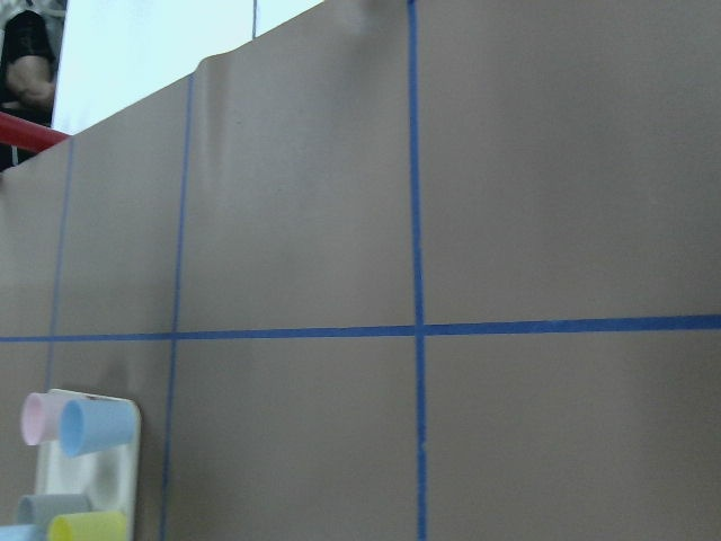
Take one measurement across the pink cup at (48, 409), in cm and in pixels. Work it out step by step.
Real span ~ 6.6 cm
Opposite edges: (47, 439), (50, 393)
Span in the image = sqrt((50 - 47)**2 + (439 - 393)**2) = 46 px
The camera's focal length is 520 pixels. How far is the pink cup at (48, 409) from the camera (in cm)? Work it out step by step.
Distance from the camera = focal length * real span / span in the image = 520 * 6.6 / 46 = 74.6 cm
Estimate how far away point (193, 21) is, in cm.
101.9
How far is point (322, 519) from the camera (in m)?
0.522
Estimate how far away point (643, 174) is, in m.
0.386
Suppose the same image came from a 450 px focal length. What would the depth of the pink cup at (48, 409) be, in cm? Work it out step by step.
Distance from the camera = focal length * real span / span in the image = 450 * 6.6 / 46 = 64.6 cm
